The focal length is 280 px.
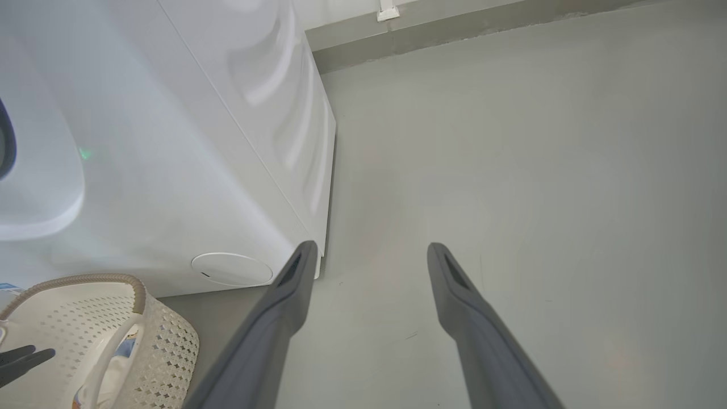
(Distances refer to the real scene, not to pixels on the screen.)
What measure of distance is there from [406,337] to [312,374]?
12.8 centimetres

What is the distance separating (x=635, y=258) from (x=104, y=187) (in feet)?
1.980

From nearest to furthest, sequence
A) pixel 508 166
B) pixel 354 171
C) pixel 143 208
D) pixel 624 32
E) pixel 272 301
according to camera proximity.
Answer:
pixel 272 301, pixel 143 208, pixel 508 166, pixel 354 171, pixel 624 32

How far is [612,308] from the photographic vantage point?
0.317 m

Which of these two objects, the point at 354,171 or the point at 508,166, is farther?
the point at 354,171

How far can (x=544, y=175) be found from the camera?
46.2cm

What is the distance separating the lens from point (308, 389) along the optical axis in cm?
34.6

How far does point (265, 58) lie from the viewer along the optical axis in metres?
0.347

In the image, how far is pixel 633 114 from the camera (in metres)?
0.496

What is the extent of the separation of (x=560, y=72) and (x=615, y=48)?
170mm

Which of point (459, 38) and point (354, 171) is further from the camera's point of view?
point (459, 38)

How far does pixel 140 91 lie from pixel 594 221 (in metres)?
0.531

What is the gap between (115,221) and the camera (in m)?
0.300

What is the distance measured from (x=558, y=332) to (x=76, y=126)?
0.502m

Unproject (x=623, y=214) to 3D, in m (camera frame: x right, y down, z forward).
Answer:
(0.370, 0.017, 0.384)

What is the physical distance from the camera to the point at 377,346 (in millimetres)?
357

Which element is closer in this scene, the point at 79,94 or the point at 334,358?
the point at 79,94

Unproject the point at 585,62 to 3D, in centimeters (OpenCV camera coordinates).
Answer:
(52.4, -32.8, 63.5)

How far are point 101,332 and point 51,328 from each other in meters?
0.068

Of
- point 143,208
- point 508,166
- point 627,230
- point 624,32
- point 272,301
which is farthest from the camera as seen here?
point 624,32

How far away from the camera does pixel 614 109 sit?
51.6cm

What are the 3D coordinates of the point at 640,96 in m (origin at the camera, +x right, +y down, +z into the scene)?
(0.542, -0.205, 0.519)

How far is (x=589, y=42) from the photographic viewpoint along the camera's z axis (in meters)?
0.685
